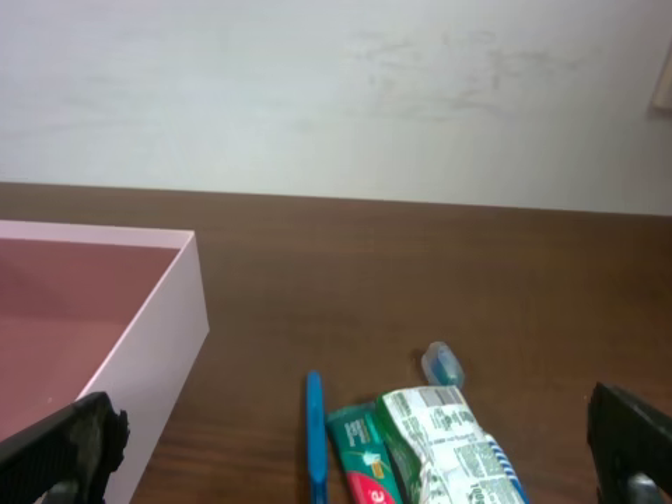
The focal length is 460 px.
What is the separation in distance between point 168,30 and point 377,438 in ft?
1.671

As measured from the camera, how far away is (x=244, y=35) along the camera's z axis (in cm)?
53.1

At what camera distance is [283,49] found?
535 mm

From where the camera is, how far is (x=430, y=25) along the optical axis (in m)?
0.510

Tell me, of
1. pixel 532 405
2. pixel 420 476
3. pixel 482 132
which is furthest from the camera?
pixel 482 132

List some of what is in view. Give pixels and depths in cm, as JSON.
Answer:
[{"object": "plain off-white wall", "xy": [310, 84], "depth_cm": 55.3}]

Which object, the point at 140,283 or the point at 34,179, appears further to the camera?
the point at 34,179

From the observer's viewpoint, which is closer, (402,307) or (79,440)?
(79,440)

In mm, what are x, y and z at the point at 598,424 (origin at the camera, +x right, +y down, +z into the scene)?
(53, 35, 90)

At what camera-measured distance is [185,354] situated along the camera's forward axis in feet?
1.068

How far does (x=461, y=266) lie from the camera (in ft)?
1.570

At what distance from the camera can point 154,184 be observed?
2.090 feet

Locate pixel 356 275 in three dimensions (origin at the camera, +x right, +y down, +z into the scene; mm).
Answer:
(21, 23, 460)

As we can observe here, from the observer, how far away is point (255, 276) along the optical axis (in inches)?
17.82

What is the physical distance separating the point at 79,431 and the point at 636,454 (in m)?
0.098

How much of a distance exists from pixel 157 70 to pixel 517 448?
555 mm

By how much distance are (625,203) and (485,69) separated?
26.5 centimetres

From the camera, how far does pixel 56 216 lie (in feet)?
1.839
